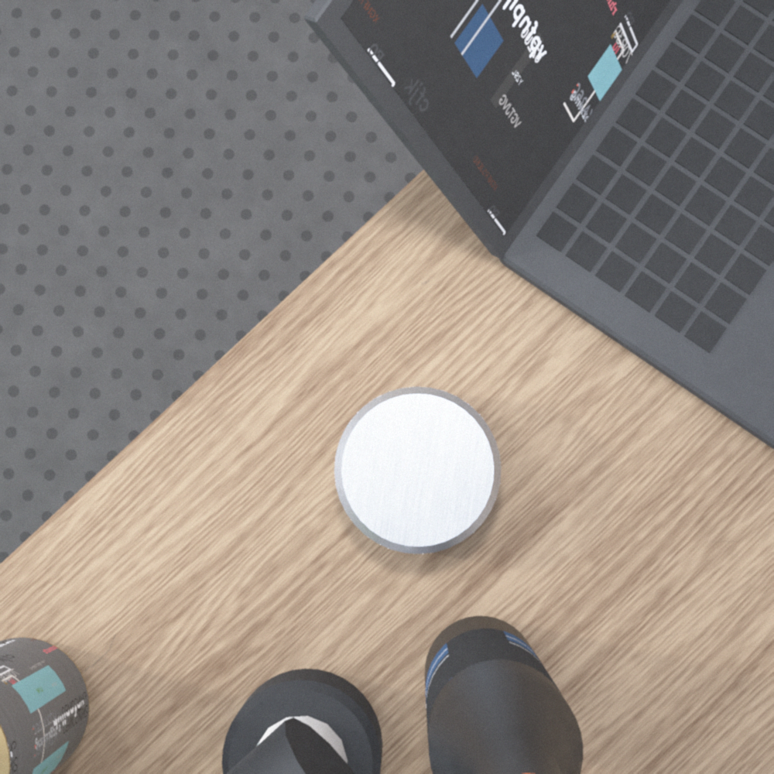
How wide is the can near column 417, row 470, so I know how far to open the claw in inches? Roughly is fine. Return JSON.
Answer:
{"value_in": 3}
